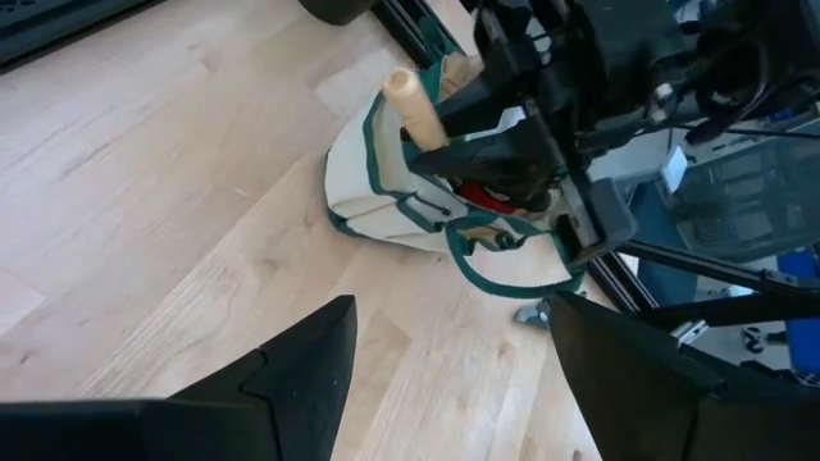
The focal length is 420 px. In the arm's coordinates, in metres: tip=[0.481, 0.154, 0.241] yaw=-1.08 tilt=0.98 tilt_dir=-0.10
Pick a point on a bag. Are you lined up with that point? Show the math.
Bag: at (393, 205)
Spot straight below the gripper: (205, 372)
Error right in the image ≈ 0.088 m
Error up in the image ≈ 0.118 m
Image right, in the arm's axes = (cos(yaw), sin(yaw)) = (cos(-1.08), sin(-1.08)) = (0.471, -0.882)
Image up, in the arm's axes = (-sin(yaw), cos(yaw)) = (0.882, 0.471)
Move = error right · image right + error up · image up = 0.088 · (0.471, -0.882) + 0.118 · (0.882, 0.471) = (0.146, -0.022) m
Target = tip + move = (0.481, 0.154) + (0.146, -0.022) = (0.627, 0.132) m
Length of the move = √(0.146² + (-0.022)²) = 0.148 m
Lined up (within 0.02 m)? 0.148 ≥ 0.02, so no
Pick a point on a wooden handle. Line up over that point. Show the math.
Wooden handle: at (402, 88)
Spot straight below the gripper: (205, 372)
Error right in the image ≈ 0.028 m
Error up in the image ≈ 0.133 m
Image right, in the arm's axes = (cos(yaw), sin(yaw)) = (cos(-1.08), sin(-1.08)) = (0.471, -0.882)
Image up, in the arm's axes = (-sin(yaw), cos(yaw)) = (0.882, 0.471)
Move = error right · image right + error up · image up = 0.028 · (0.471, -0.882) + 0.133 · (0.882, 0.471) = (0.130, 0.038) m
Target = tip + move = (0.481, 0.154) + (0.130, 0.038) = (0.611, 0.192) m
Length of the move = √(0.130² + 0.038²) = 0.135 m
Lined up to begin with (within 0.02 m)? 0.135 ≥ 0.02, so no
